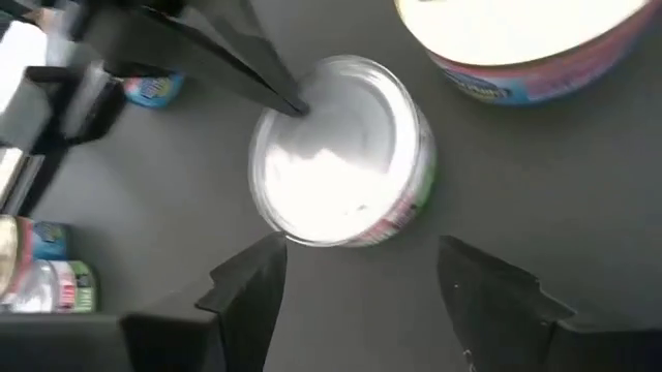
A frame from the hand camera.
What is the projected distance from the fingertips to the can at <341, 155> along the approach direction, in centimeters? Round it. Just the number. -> 4
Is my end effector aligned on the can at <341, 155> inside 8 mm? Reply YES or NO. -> NO
